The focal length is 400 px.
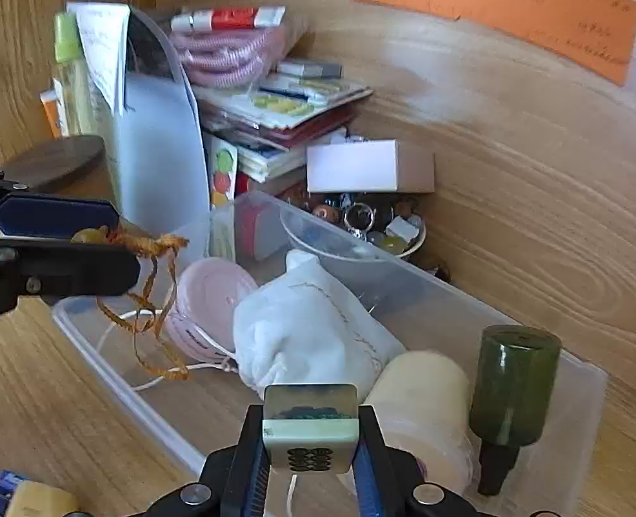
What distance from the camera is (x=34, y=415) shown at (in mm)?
195

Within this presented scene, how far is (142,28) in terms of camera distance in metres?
0.193

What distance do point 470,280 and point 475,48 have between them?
7.39 inches

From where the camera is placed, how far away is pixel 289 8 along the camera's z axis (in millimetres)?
302

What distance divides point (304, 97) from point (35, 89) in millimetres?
289

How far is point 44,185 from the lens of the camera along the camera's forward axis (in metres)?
0.201

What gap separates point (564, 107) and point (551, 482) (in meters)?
0.228

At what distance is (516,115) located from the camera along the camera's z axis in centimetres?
24.3

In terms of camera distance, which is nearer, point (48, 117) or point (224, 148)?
point (224, 148)

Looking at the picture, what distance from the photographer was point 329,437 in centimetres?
8.9

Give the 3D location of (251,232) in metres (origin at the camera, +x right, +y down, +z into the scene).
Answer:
(-0.049, -0.019, 0.290)

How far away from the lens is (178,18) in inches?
10.62

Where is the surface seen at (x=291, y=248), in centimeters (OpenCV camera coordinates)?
(-1.9, -0.7, 28.1)

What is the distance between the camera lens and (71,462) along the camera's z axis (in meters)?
0.177

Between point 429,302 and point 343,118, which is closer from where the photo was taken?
point 429,302

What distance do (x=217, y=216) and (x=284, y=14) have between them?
6.69 inches

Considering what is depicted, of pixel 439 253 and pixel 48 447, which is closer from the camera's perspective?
pixel 48 447

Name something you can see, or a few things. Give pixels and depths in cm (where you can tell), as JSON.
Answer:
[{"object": "white box", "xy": [368, 167], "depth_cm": 25.5}, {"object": "cream thread spool", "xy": [426, 409]}, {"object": "pale green mahjong tile", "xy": [310, 428], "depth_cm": 9.0}, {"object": "dark green bottle", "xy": [513, 396], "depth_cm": 15.9}, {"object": "white cloth pouch", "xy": [307, 332], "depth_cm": 19.6}, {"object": "pink disc", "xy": [210, 306], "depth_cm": 21.6}]
